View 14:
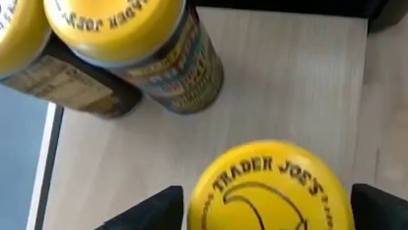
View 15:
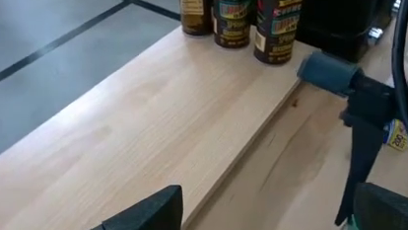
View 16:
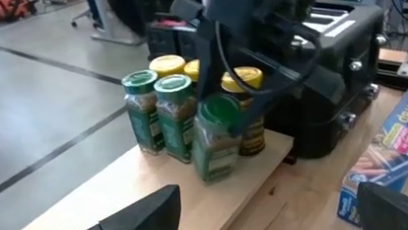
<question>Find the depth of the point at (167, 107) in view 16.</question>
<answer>390 mm, roughly.</answer>
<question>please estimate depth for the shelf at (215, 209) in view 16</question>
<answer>352 mm.</answer>
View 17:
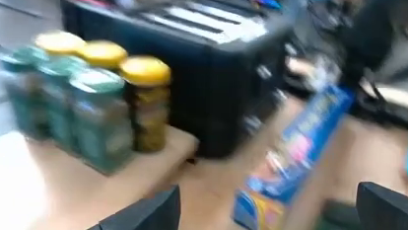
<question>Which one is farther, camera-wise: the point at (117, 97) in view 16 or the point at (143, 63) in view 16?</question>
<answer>The point at (143, 63) in view 16 is further.</answer>
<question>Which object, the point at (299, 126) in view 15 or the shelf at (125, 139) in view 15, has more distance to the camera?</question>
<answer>It would be the point at (299, 126) in view 15.</answer>
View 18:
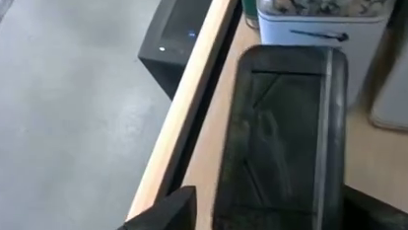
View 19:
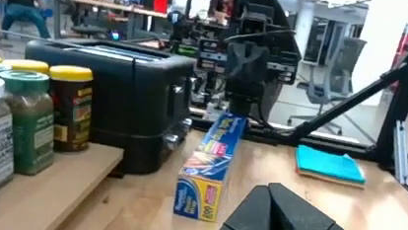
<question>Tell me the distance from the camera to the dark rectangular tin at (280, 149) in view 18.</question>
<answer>About 78 mm from the camera.</answer>
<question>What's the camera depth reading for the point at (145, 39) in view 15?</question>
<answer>Its depth is about 2066 mm.</answer>
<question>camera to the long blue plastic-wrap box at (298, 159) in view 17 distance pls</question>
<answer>I'd say 400 mm.</answer>
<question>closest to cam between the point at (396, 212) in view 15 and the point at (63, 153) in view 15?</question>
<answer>The point at (396, 212) in view 15, by the look of it.</answer>
